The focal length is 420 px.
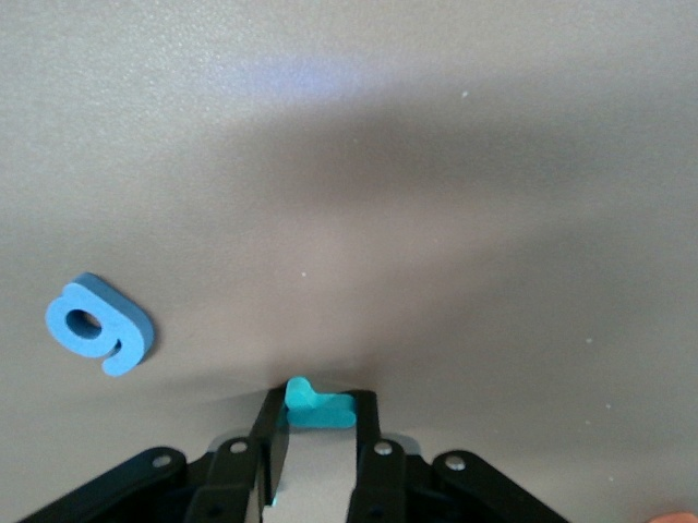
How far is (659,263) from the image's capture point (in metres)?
0.141

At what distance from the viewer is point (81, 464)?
16.7 cm

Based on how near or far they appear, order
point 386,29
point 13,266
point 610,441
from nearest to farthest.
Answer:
1. point 386,29
2. point 13,266
3. point 610,441

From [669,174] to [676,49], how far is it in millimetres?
36

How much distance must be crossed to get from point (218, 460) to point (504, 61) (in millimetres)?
136

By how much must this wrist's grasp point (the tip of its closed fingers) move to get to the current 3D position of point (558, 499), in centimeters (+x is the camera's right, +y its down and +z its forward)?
(9.9, 4.1, 1.4)

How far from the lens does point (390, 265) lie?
14.0 centimetres

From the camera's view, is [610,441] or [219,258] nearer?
[219,258]

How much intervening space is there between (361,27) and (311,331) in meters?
0.096

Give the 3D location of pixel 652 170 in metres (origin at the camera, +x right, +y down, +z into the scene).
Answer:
(0.094, -0.029, 0.130)

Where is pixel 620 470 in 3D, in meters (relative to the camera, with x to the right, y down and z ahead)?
(0.111, 0.086, 0.172)

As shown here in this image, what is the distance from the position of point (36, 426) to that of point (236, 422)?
0.076 meters

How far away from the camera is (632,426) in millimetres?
165

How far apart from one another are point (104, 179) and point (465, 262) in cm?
11.7

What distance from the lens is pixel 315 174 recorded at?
0.129 m

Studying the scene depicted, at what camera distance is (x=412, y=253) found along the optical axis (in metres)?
0.138

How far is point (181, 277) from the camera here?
140 mm

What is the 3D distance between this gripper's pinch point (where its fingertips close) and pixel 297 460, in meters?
0.022

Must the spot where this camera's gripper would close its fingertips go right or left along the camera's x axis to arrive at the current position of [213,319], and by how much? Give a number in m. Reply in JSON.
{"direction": "left", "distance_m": 0.037}

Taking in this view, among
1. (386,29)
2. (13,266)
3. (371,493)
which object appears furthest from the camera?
(13,266)

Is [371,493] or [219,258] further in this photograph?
[219,258]

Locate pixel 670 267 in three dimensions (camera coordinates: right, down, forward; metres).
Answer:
(0.108, 0.001, 0.141)

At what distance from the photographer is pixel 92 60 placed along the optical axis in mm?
117

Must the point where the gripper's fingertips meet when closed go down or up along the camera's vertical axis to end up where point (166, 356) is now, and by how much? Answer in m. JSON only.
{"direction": "up", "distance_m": 0.026}

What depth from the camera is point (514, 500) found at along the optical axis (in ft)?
0.313

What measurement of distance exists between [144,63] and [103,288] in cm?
7.1

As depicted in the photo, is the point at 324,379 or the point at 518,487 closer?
the point at 518,487
